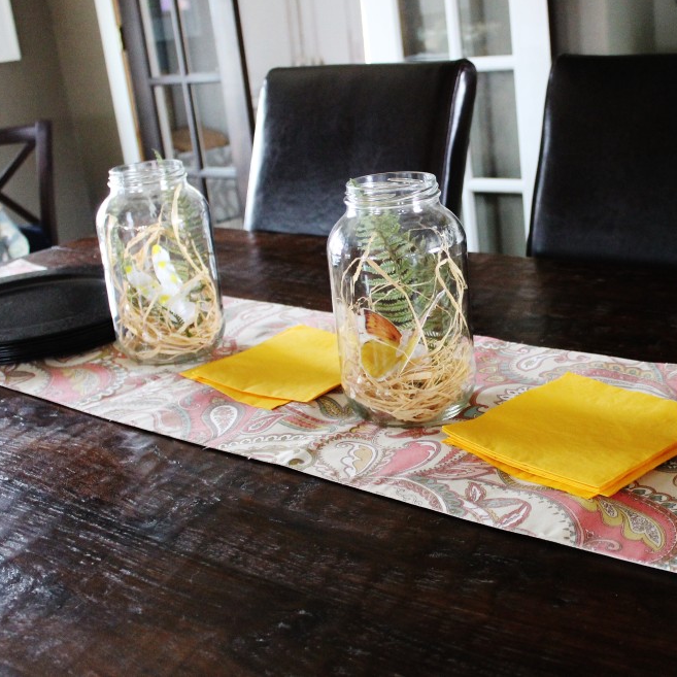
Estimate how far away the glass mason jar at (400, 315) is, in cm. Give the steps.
Opposite edges: (391, 171), (411, 425)
True span ≈ 22.7 cm
Apparent span = sqrt((411 - 391)^2 + (425 - 171)^2) = 255 px
Focal length ≈ 990 px
Depth = focal length * true span / apparent span = 990 * 22.7 / 255 = 88.1 cm
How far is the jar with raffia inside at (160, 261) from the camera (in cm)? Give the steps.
Opposite edges: (144, 160), (179, 363)
True span ≈ 22.6 cm
Apparent span = sqrt((179 - 144)^2 + (363 - 160)^2) = 206 px
Depth = focal length * true span / apparent span = 990 * 22.6 / 206 = 108.6 cm
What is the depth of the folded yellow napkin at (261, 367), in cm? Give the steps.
Opposite edges: (210, 387), (335, 335)
True span ≈ 14.3 cm
Apparent span = sqrt((335 - 210)^2 + (387 - 335)^2) = 135 px
Depth = focal length * true span / apparent span = 990 * 14.3 / 135 = 104.9 cm
